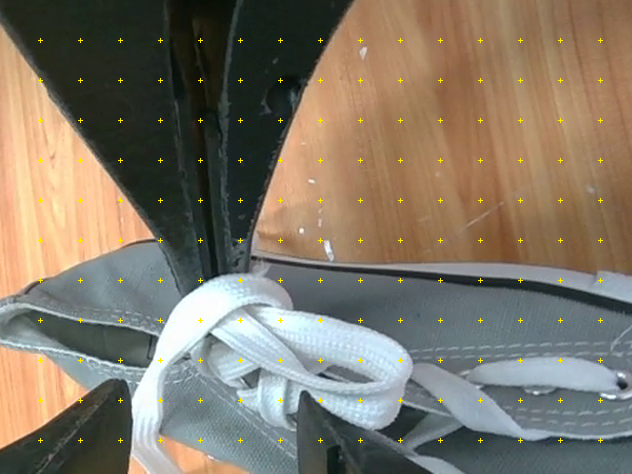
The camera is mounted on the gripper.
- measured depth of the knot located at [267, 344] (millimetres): 135
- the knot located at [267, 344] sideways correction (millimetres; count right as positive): 13
